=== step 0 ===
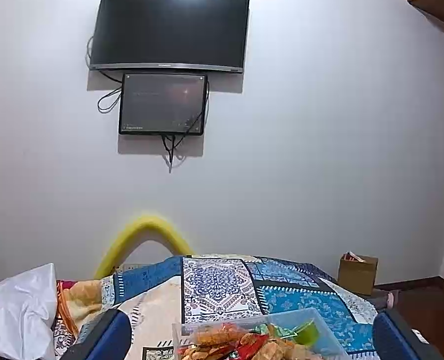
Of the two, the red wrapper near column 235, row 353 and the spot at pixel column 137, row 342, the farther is the spot at pixel column 137, row 342.
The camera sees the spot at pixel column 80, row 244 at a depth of 4.7 feet.
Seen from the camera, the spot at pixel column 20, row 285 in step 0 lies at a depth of 2.6 feet.
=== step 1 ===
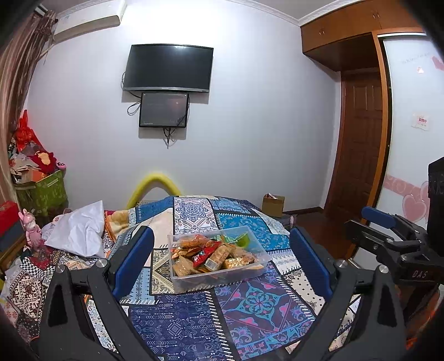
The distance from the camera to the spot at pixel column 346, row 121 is 5.4 feet.
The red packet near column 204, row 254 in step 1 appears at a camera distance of 1.3 feet.
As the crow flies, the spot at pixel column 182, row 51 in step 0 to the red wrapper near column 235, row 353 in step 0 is 4.2 feet.
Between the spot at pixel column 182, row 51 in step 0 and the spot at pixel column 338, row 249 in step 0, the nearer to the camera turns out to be the spot at pixel column 182, row 51 in step 0.
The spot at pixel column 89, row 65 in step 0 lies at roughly 4.2 feet from the camera.
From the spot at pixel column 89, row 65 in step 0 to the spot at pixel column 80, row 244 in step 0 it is 2.9 feet.
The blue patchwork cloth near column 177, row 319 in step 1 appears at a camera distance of 0.9 feet.
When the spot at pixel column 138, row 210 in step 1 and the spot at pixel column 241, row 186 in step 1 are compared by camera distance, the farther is the spot at pixel column 241, row 186 in step 1.
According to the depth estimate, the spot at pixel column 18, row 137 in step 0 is 4.3 feet from the camera.
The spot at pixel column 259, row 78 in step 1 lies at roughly 4.7 feet from the camera.
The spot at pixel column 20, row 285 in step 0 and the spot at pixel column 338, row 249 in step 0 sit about 5.3 feet from each other.
